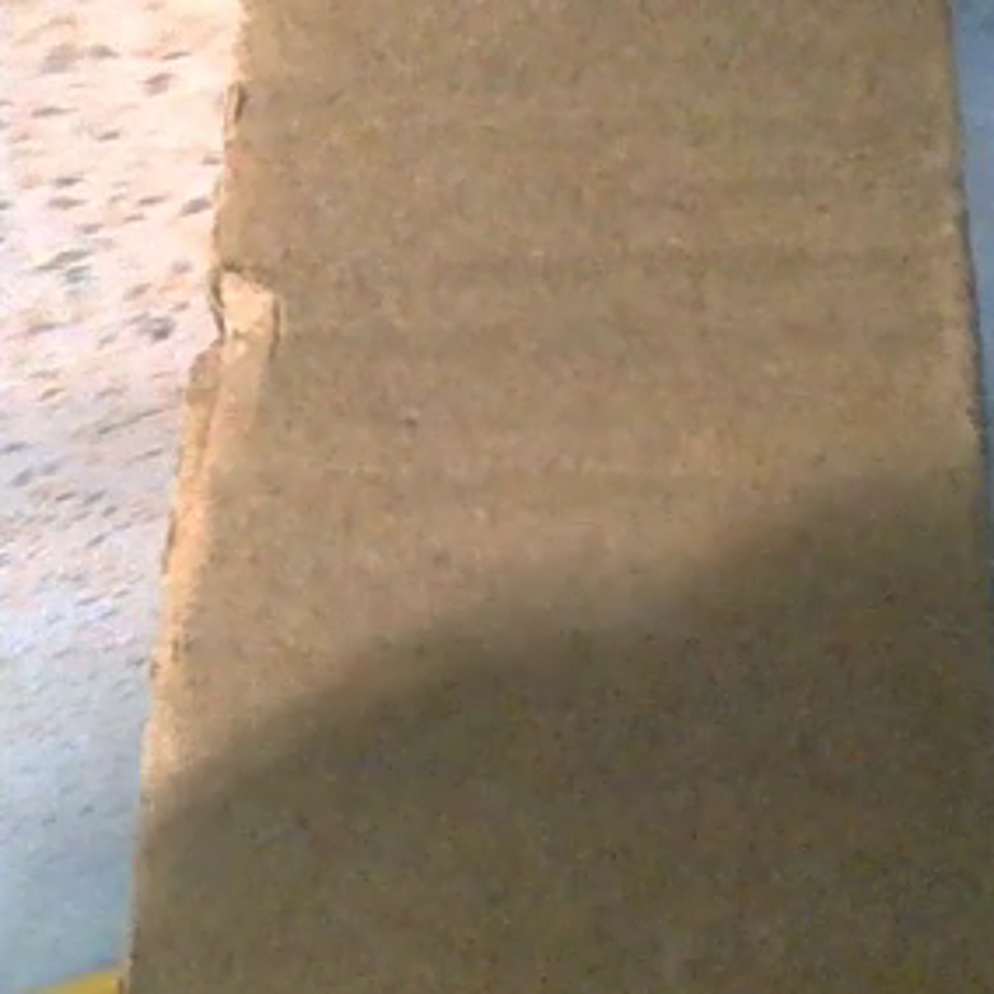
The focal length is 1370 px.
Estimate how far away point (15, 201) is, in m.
0.130
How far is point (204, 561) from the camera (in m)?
0.063
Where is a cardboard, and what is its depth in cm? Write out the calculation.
Position in the image: (575, 484)
Edges: (176, 518), (988, 518)
Size in pixels = 988 − 176 = 812 px
True size ≈ 3.7 cm
Distance = focal length × true size ÷ size in pixels = 1370 × 3.7 ÷ 812 = 6.2 cm
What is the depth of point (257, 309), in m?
0.066
